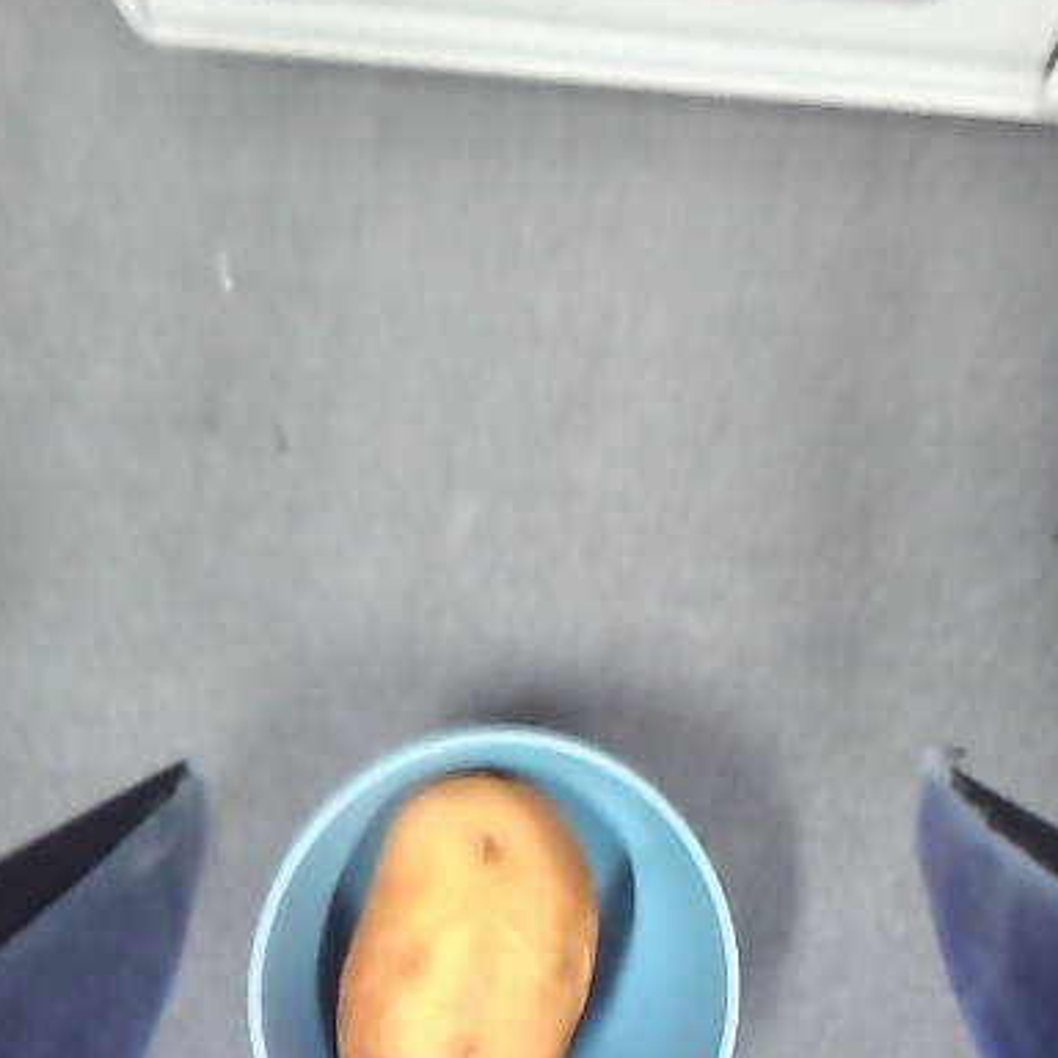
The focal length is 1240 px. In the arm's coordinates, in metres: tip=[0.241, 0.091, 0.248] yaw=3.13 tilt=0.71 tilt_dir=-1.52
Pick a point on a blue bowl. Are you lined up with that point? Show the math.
Blue bowl: pixel (676, 996)
Where the gripper would land, going straight down: (613, 914)
Gap right in the picture ≈ 0.016 m
Gap up in the picture ≈ -0.022 m
Picture right, in the arm's axes = (cos(yaw), sin(yaw)) = (cos(3.13), sin(3.13)) = (-1.000, 0.012)
Picture up, in the arm's axes = (-sin(yaw), cos(yaw)) = (-0.012, -1.000)
Move = gap right * picture right + gap up * picture up = 0.016 * (-1.000, 0.012) + (-0.022) * (-0.012, -1.000) = (-0.016, 0.022) m
Target = tip + move = (0.241, 0.091) + (-0.016, 0.022) = (0.225, 0.113) m
Length of the move = sqrt((-0.016)^2 + 0.022^2) = 0.027 m
Lined up (within 0.02 m)? 0.027 >= 0.02, so no
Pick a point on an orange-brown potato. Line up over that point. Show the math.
Orange-brown potato: pixel (472, 962)
Where the gripper would land, going straight down: (613, 914)
Gap right in the picture ≈ -0.033 m
Gap up in the picture ≈ -0.014 m
Picture right, in the arm's axes = (cos(yaw), sin(yaw)) = (cos(3.13), sin(3.13)) = (-1.000, 0.012)
Picture up, in the arm's axes = (-sin(yaw), cos(yaw)) = (-0.012, -1.000)
Move = gap right * picture right + gap up * picture up = -0.033 * (-1.000, 0.012) + (-0.014) * (-0.012, -1.000) = (0.033, 0.014) m
Target = tip + move = (0.241, 0.091) + (0.033, 0.014) = (0.274, 0.105) m
Length of the move = sqrt(0.033^2 + 0.014^2) = 0.036 m
Already lined up (within 0.02 m)? 0.036 >= 0.02, so no
